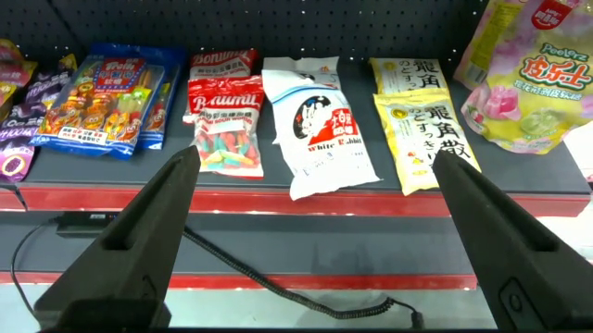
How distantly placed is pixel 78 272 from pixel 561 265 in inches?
4.52

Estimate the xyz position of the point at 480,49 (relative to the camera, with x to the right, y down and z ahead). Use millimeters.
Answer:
(307, -207, 502)

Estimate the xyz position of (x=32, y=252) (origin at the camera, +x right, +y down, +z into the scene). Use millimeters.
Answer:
(-689, 205, 797)

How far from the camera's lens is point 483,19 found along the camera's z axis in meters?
0.475

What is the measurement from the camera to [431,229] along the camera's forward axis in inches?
31.45

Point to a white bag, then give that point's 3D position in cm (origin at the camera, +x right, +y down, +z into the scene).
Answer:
[319,125], at (3.5, -7.1, 45.0)

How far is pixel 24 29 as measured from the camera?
0.546 m

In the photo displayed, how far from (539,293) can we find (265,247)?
29.11 inches

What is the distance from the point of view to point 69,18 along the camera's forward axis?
1.720 feet

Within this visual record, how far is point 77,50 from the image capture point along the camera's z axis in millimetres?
576

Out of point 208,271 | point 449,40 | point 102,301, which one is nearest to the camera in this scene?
point 102,301

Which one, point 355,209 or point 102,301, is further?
point 355,209

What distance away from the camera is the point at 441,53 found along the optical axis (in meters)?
0.573

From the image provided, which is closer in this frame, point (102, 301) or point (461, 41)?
point (102, 301)

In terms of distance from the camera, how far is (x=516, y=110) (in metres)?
0.446

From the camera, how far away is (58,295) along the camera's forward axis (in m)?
0.066

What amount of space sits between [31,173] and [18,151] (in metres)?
0.046

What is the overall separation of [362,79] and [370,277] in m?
0.476
